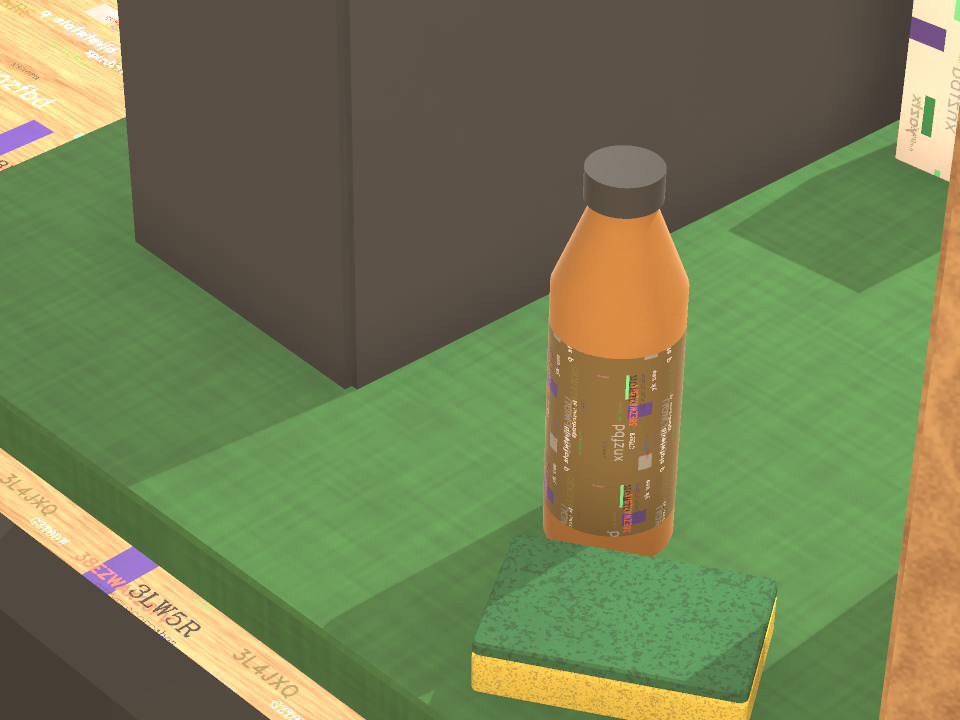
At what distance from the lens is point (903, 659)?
84.4cm

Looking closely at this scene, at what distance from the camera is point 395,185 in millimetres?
1105

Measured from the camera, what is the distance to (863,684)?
3.279 feet

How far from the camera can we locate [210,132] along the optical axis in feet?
3.773

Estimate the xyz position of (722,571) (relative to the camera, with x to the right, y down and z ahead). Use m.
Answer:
(0.091, 0.080, 1.013)

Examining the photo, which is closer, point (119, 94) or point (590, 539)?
point (590, 539)

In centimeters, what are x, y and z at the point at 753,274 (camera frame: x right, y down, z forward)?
(12.4, -3.9, 122.3)

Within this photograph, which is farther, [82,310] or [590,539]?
[82,310]

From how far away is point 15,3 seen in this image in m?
3.000

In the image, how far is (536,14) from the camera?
1117mm

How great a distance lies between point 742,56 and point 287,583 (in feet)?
1.145

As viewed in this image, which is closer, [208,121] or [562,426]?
[562,426]

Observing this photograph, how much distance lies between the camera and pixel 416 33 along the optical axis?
3.521ft

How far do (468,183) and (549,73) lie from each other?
0.191 feet

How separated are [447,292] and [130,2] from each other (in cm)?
18.5

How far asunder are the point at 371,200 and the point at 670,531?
0.598ft

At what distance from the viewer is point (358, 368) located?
1.142 m
